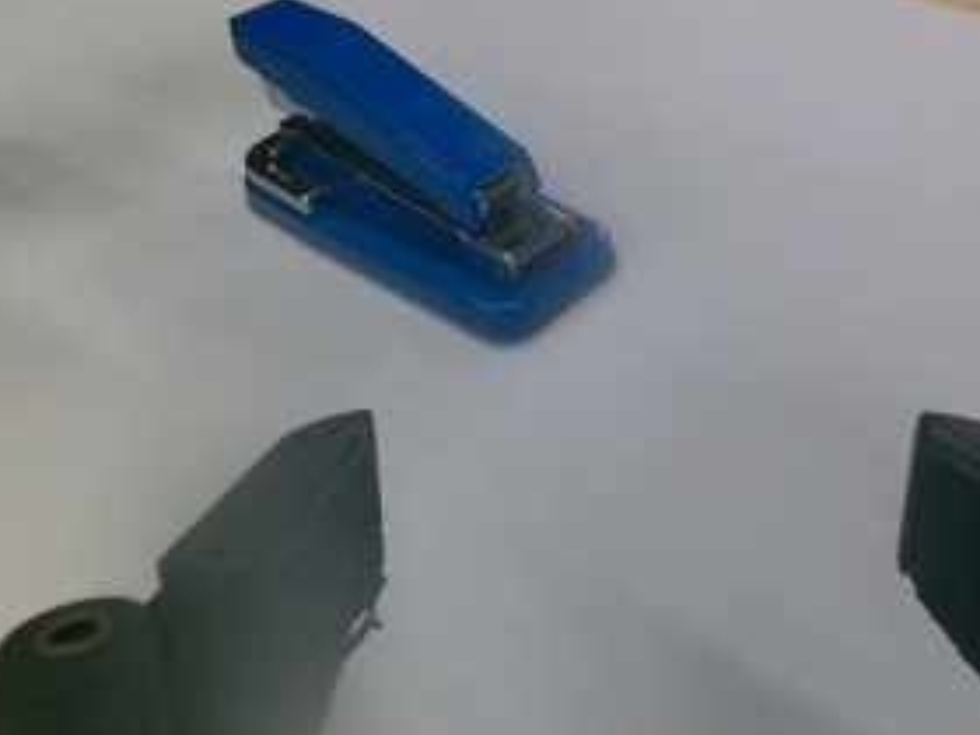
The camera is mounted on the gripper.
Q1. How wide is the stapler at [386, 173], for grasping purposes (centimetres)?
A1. 5.9cm

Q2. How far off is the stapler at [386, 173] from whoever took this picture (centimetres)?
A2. 22.3cm

